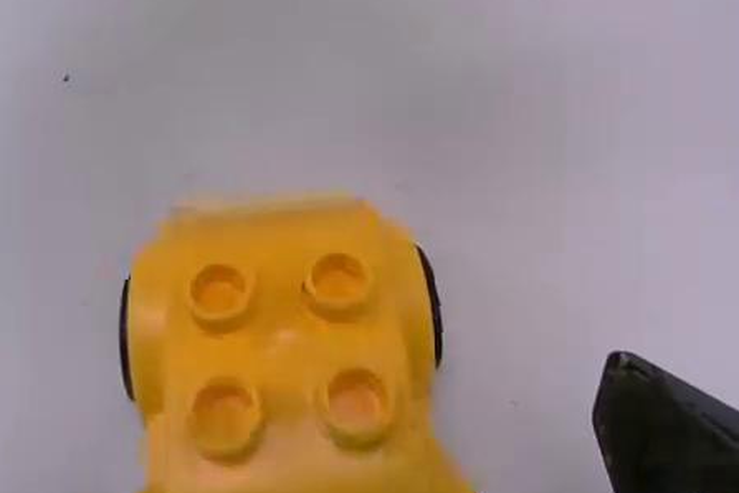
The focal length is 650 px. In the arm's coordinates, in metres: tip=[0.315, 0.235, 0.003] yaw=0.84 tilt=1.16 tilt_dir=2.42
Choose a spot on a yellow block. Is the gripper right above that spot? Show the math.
Yellow block: at (281, 338)
Going straight down, the gripper lands at: (282, 392)
Offset right in the picture ~ 0.000 m
Offset up in the picture ~ 0.003 m
Picture right, in the arm's axes = (cos(yaw), sin(yaw)) = (cos(0.84), sin(0.84)) = (0.667, 0.745)
Picture up, in the arm's axes = (-sin(yaw), cos(yaw)) = (-0.745, 0.667)
Move = offset right * picture right + offset up * picture up = 0.000 * (0.667, 0.745) + 0.003 * (-0.745, 0.667) = (-0.002, 0.002) m
Goal = tip + move = (0.315, 0.235) + (-0.002, 0.002) = (0.313, 0.237) m
Distance to move = sqrt((-0.002)**2 + 0.002**2) = 0.003 m
Lined up (within 0.02 m)? 0.003 < 0.02, so yes
